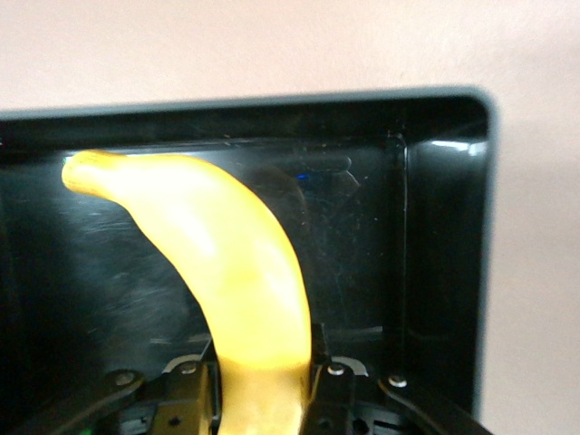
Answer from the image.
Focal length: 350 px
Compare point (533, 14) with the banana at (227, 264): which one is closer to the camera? The banana at (227, 264)
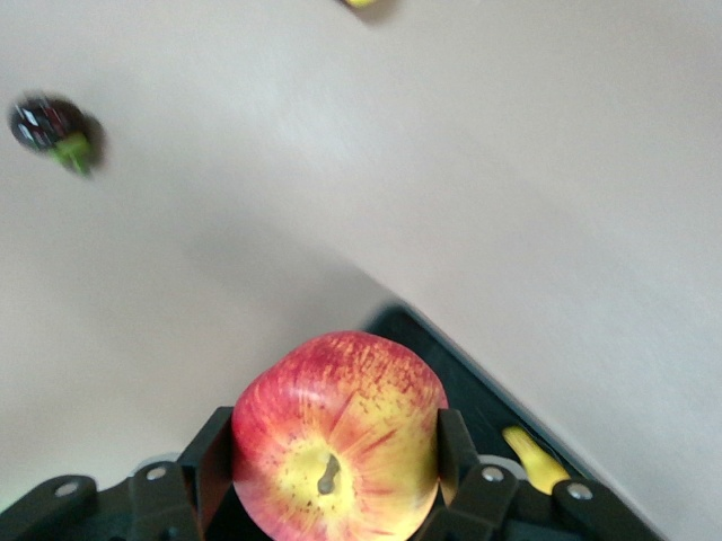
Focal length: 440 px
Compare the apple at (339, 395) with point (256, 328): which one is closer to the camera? The apple at (339, 395)
